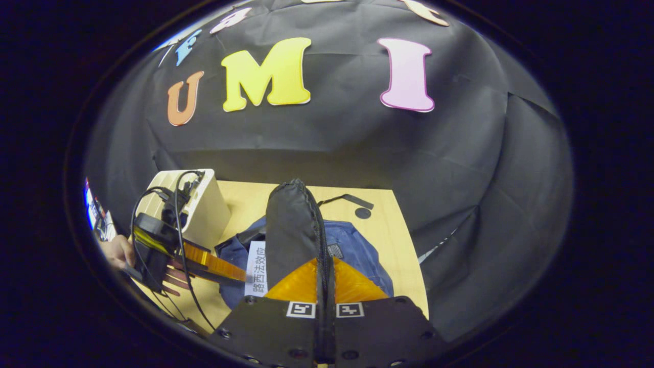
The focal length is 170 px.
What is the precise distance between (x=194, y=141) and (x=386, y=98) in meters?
0.825

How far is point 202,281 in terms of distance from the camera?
328mm

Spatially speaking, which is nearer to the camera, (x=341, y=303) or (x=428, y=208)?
(x=341, y=303)

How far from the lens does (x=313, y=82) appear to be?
1.312 feet

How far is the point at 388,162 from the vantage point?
55.3 cm

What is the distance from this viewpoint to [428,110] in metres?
0.375

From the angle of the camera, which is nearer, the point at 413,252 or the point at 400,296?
the point at 400,296

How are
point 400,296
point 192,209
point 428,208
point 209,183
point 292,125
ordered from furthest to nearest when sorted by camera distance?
point 428,208
point 292,125
point 209,183
point 192,209
point 400,296

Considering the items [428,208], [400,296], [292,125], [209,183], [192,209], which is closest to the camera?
[400,296]

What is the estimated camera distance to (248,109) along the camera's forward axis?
19.49 inches

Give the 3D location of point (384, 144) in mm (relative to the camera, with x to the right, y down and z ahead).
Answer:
(200, -208, 510)

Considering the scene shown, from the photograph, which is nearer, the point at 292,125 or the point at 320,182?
the point at 292,125

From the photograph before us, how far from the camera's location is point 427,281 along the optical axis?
69.2cm

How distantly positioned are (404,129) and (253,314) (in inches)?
23.01

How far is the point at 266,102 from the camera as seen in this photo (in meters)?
0.472

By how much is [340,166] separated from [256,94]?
43.7 centimetres

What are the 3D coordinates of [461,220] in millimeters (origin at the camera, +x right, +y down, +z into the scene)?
(652, 112, 602)

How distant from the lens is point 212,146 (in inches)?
24.57

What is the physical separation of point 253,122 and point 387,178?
56.0 centimetres

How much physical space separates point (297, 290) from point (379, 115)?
53.5cm

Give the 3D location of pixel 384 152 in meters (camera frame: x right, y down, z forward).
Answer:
(0.205, -0.184, 0.530)

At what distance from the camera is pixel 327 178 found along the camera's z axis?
25.81 inches

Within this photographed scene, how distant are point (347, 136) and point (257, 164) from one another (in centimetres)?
38.9
